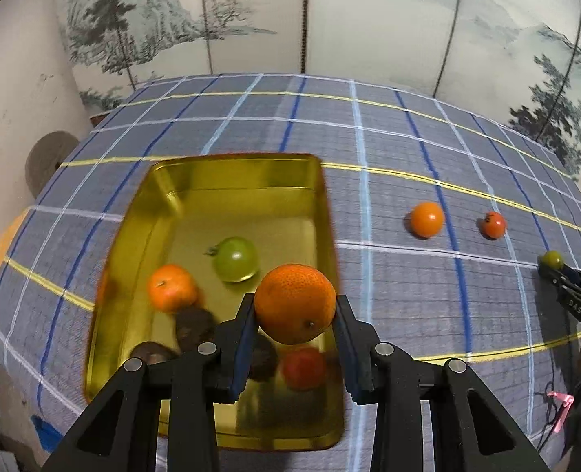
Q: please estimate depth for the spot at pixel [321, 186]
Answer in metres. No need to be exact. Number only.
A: 0.22
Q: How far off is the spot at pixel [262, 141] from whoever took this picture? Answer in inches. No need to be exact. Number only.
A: 13
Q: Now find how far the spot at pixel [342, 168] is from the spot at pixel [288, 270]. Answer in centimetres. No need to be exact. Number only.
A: 22
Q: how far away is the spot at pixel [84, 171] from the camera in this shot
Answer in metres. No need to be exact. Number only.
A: 0.31
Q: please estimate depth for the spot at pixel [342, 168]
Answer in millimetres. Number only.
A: 291
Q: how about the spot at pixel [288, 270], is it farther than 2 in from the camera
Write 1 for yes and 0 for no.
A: 1
